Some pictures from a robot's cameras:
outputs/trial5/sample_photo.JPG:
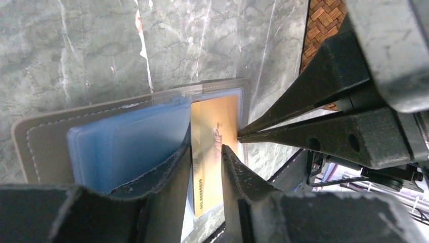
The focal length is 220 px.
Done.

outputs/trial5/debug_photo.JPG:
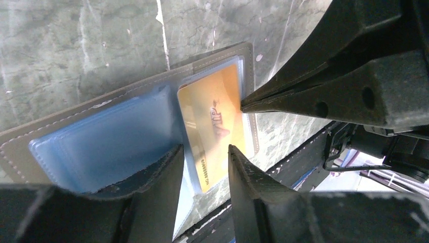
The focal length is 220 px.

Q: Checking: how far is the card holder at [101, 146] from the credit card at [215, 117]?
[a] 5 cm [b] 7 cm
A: [b]
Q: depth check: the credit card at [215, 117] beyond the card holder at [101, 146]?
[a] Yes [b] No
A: [a]
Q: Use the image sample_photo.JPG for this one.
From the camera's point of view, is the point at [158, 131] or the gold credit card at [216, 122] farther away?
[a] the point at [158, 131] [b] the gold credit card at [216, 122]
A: [b]
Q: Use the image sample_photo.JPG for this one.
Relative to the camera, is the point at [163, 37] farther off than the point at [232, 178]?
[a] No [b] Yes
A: [b]
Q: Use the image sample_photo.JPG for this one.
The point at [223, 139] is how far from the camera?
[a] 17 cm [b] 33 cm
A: [a]
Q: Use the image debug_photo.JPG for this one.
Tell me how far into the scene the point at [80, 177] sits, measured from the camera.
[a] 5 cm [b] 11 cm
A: [b]
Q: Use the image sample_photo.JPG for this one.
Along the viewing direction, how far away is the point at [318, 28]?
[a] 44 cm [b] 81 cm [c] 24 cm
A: [c]
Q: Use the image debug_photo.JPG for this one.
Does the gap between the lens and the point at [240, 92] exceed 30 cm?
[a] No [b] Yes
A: [a]
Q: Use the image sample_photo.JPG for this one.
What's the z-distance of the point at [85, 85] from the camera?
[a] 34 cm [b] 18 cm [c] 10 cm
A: [c]
